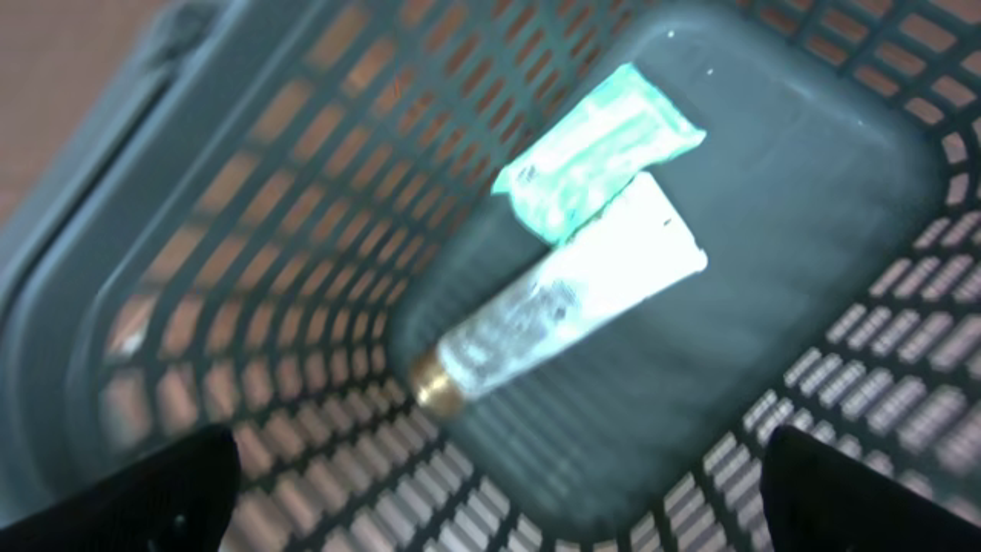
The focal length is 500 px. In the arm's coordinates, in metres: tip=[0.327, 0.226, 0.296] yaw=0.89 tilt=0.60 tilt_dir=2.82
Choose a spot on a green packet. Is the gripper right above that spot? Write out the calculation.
Green packet: at (624, 131)
Spot straight below the gripper: (577, 362)
Offset right in the picture ≈ 0.034 m
Offset up in the picture ≈ 0.157 m
Picture right, in the arm's axes = (cos(yaw), sin(yaw)) = (cos(0.89), sin(0.89)) = (0.629, 0.777)
Picture up, in the arm's axes = (-sin(yaw), cos(yaw)) = (-0.777, 0.629)
Move = offset right * picture right + offset up * picture up = 0.034 * (0.629, 0.777) + 0.157 * (-0.777, 0.629) = (-0.101, 0.125) m
New position = tip + move = (0.327, 0.226) + (-0.101, 0.125) = (0.226, 0.351) m
Distance to move = sqrt((-0.101)^2 + 0.125^2) = 0.161 m
Lined up (within 0.02 m)? 0.161 >= 0.02, so no
